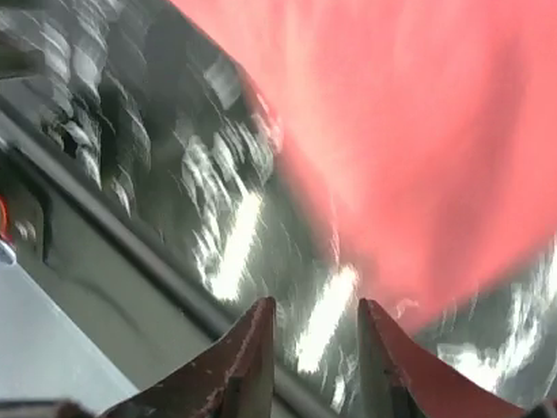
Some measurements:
The camera is separated from point (55,288) by 0.49 m.
The z-distance from the camera to point (428,316) is 0.24 m.
The segment joining point (512,206) and point (184,107) has a length of 0.19 m.
Point (436,8) appears at a camera distance of 0.20 m.
